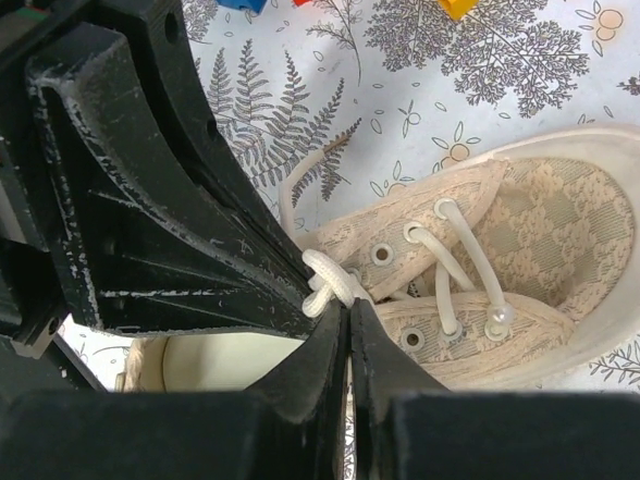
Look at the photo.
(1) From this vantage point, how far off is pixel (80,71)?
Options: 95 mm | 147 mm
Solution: 95 mm
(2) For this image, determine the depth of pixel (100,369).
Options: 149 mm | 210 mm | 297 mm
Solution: 297 mm
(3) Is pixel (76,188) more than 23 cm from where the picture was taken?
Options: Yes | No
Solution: No
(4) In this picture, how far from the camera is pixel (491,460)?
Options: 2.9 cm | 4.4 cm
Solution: 2.9 cm
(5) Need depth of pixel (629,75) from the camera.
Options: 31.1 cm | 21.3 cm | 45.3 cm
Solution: 21.3 cm
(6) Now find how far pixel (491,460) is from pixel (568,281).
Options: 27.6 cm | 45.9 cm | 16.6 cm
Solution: 16.6 cm
